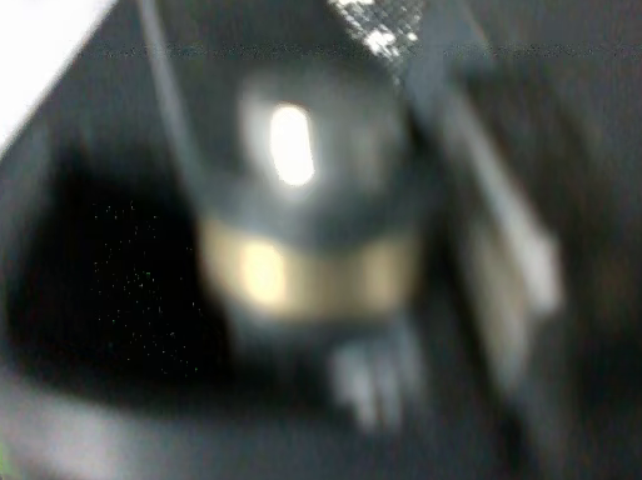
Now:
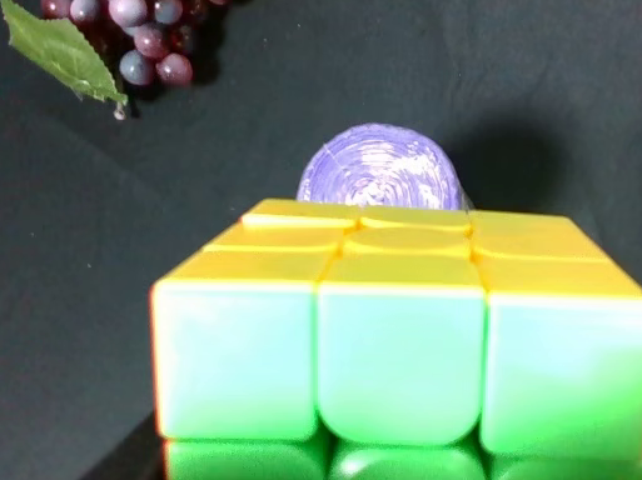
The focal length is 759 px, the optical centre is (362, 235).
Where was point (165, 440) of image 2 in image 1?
moved
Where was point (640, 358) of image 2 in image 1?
moved
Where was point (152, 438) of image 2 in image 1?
on the gripper
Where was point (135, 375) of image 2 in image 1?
out of view
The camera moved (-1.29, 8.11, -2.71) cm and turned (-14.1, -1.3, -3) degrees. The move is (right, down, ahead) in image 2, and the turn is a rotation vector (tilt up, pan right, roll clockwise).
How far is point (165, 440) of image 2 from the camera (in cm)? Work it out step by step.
In image 1: it moved, so can't triangulate
Estimated depth ≈ 9.0 cm
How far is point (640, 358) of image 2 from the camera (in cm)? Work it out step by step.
In image 1: it moved, so can't triangulate
Estimated depth ≈ 8.3 cm
